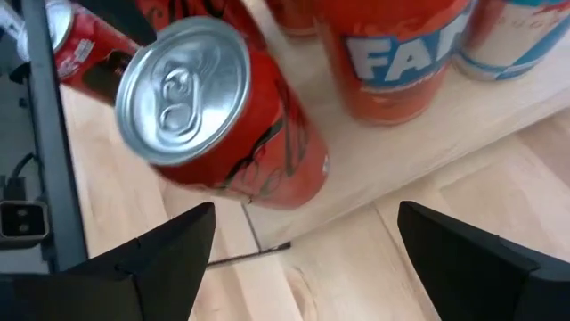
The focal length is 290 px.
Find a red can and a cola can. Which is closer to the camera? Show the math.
Red can: pixel (93, 49), depth ≈ 21.7 cm
Cola can: pixel (215, 124), depth ≈ 8.9 cm
Comparison: 8.9 < 21.7
Closer: cola can
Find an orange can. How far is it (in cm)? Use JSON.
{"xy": [388, 38], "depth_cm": 10.2}
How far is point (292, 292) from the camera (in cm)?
23.1
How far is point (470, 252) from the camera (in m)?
0.071
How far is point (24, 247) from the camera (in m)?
0.307
